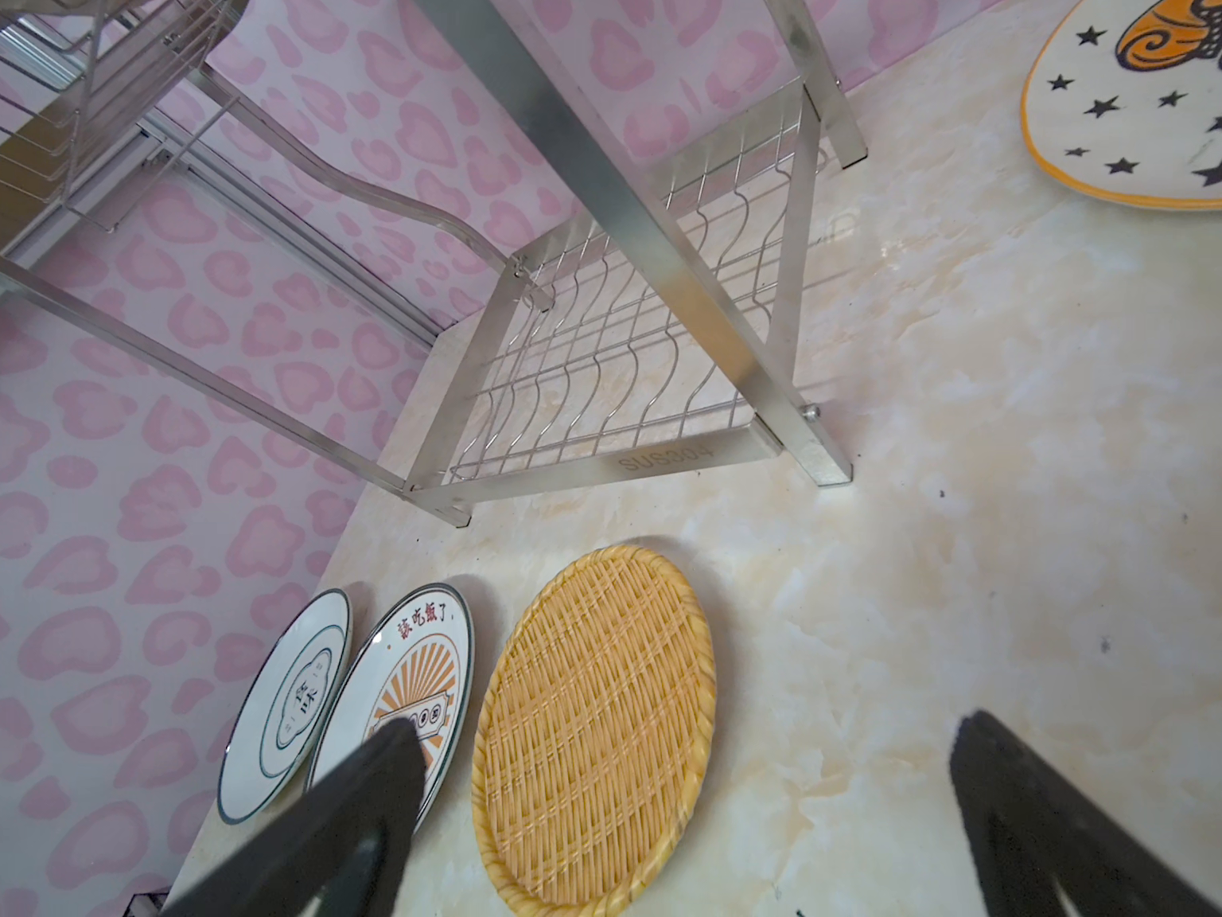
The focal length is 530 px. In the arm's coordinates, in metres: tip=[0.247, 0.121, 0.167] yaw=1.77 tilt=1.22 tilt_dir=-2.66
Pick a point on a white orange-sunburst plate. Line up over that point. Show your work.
White orange-sunburst plate: at (410, 673)
Going straight down, the gripper lands at: (949, 823)
Error right in the picture ≈ -0.398 m
Error up in the picture ≈ 0.112 m
Picture right, in the arm's axes = (cos(yaw), sin(yaw)) = (cos(1.77), sin(1.77)) = (-0.198, 0.980)
Picture up, in the arm's axes = (-sin(yaw), cos(yaw)) = (-0.980, -0.198)
Move = error right × picture right + error up × picture up = -0.398 × (-0.198, 0.980) + 0.112 × (-0.980, -0.198) = (-0.031, -0.412) m
Goal = tip + move = (0.247, 0.121) + (-0.031, -0.412) = (0.216, -0.291) m
Distance to move = √((-0.031)² + (-0.412)²) = 0.413 m
Lined up already (within 0.02 m)? 0.413 ≥ 0.02, so no
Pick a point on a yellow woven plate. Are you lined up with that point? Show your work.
Yellow woven plate: at (596, 723)
Going straight down, the gripper lands at: (949, 823)
Error right in the picture ≈ -0.175 m
Error up in the picture ≈ 0.051 m
Picture right, in the arm's axes = (cos(yaw), sin(yaw)) = (cos(1.77), sin(1.77)) = (-0.198, 0.980)
Picture up, in the arm's axes = (-sin(yaw), cos(yaw)) = (-0.980, -0.198)
Move = error right × picture right + error up × picture up = -0.175 × (-0.198, 0.980) + 0.051 × (-0.980, -0.198) = (-0.015, -0.182) m
Goal = tip + move = (0.247, 0.121) + (-0.015, -0.182) = (0.232, -0.061) m
Distance to move = √((-0.015)² + (-0.182)²) = 0.183 m
Lined up (within 0.02 m)? 0.183 ≥ 0.02, so no
